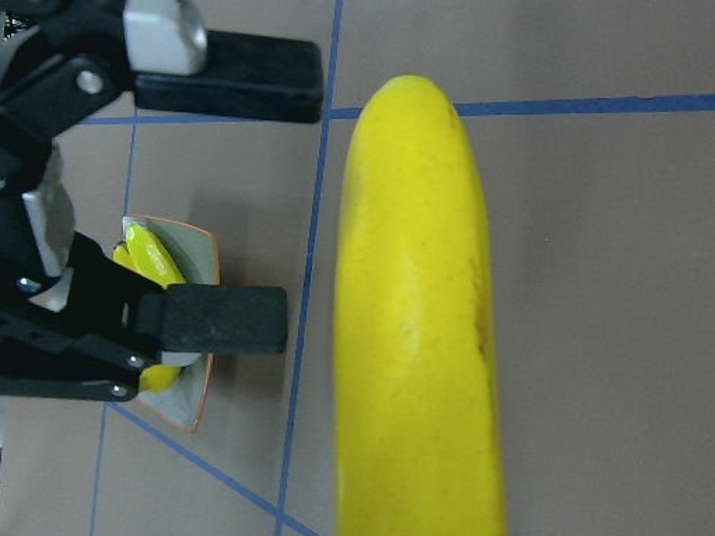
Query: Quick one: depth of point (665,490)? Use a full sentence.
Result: The z-distance from the camera to point (665,490) is 39.7 centimetres.
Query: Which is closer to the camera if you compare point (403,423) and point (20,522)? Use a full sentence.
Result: Of point (403,423) and point (20,522), the one in front from the camera's view is point (403,423).
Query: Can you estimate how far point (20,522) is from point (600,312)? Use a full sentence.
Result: As the crow flies, point (600,312) to point (20,522) is 114.1 centimetres.
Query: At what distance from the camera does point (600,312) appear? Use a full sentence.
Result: Point (600,312) is at a depth of 42.7 centimetres.
